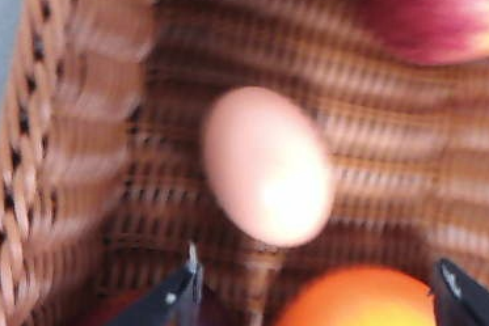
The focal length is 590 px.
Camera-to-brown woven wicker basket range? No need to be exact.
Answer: 26 cm
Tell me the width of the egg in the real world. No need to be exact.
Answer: 4 cm
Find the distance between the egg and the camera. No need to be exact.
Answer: 21 cm
